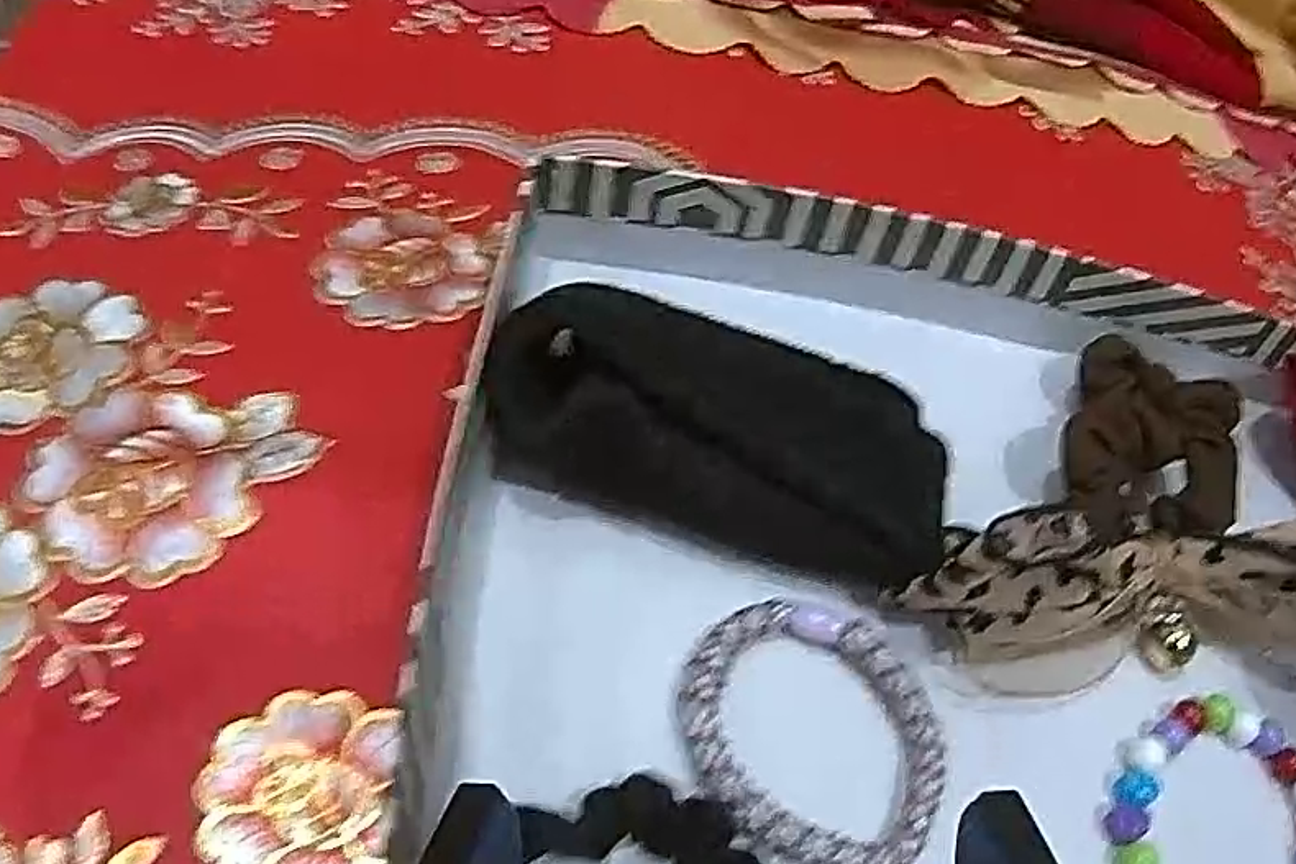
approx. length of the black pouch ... 10 centimetres
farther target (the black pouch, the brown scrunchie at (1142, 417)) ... the brown scrunchie
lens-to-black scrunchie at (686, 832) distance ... 19 centimetres
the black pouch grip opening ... 5 centimetres
